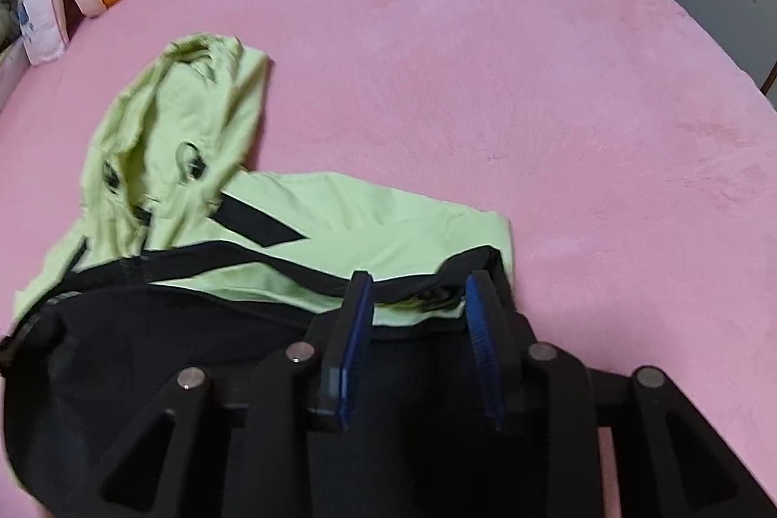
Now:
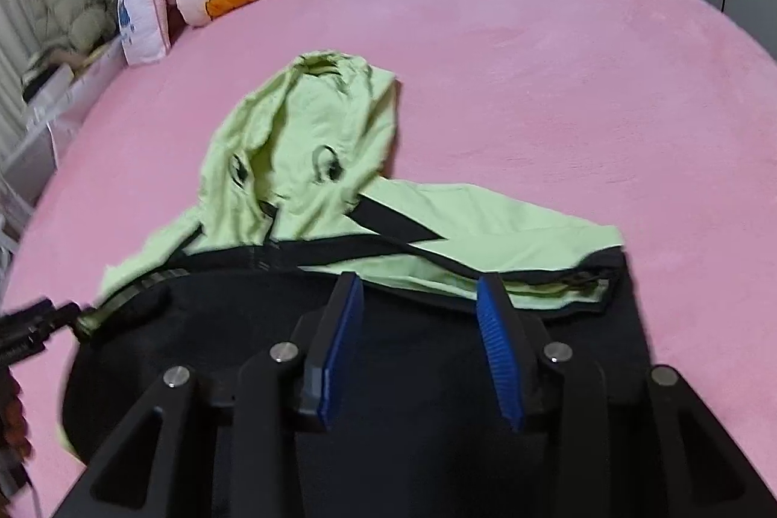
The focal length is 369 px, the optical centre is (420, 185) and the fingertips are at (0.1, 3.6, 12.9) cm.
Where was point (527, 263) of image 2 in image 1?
[390, 263]
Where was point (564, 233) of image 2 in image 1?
[435, 223]
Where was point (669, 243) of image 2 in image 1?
[562, 227]
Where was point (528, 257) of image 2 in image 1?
[392, 255]
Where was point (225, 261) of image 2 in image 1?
[103, 279]
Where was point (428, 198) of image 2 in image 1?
[290, 191]
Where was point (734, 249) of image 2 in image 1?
[644, 229]
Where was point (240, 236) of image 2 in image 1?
[118, 248]
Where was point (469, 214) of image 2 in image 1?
[331, 207]
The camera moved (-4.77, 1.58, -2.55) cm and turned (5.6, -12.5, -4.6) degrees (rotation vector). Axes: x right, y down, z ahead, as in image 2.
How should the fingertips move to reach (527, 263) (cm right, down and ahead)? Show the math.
Match in image 1: (390, 263)
Lens distortion: too large to triangulate
Depth ≈ 24.6 cm
Right of the camera ≈ 7.5 cm
Down from the camera ≈ 5.4 cm
From the fingertips = (right, down, depth) - fingertips = (7.5, 5.4, 24.6) - (0.1, 3.6, 12.9) = (7.4, 1.8, 11.7) cm
Between the fingers? no
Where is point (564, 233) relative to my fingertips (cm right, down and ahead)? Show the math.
Match in image 1: (435, 223)
Lens distortion: too large to triangulate
Depth ≈ 25.5 cm
Right of the camera ≈ 10.6 cm
Down from the camera ≈ 3.5 cm
From the fingertips = (right, down, depth) - fingertips = (10.6, 3.5, 25.5) - (0.1, 3.6, 12.9) = (10.5, -0.1, 12.6) cm
Between the fingers? no
